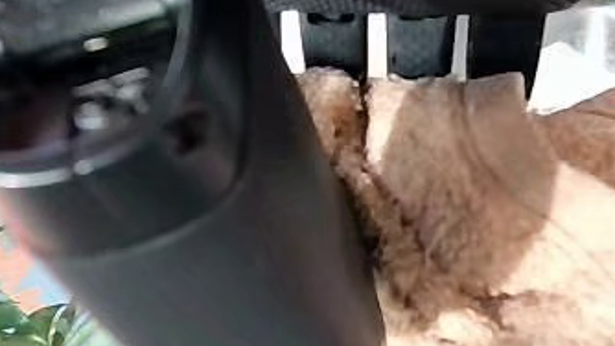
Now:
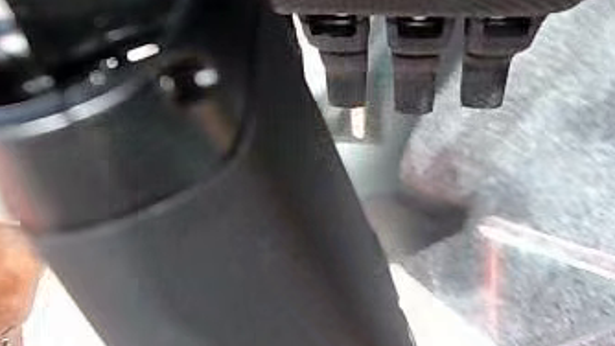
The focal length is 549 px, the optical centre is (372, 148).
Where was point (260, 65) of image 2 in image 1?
on the gripper
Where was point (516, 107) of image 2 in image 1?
out of view
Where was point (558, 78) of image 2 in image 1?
out of view
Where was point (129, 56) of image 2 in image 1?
moved
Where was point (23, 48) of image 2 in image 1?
on the gripper
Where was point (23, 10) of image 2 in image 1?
on the gripper
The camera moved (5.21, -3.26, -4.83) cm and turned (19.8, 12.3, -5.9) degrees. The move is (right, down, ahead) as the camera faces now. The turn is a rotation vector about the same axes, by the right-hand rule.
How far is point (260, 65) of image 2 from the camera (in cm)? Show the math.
Match in image 1: it moves with the camera, so can't triangulate
Depth by eye ≈ 7.2 cm
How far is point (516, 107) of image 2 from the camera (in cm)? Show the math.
Match in image 1: out of view, so can't triangulate
Depth by eye ≈ 72.7 cm
